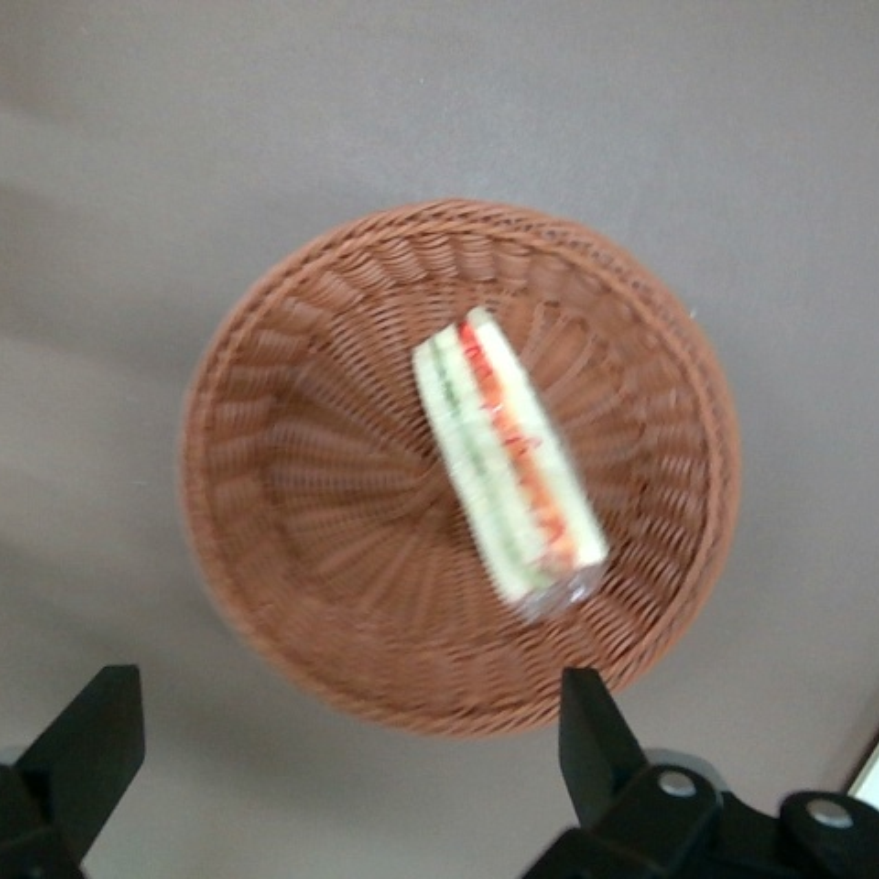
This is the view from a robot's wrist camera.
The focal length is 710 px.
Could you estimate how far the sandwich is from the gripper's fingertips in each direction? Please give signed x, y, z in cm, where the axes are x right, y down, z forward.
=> (5.5, -4.8, 16.2)
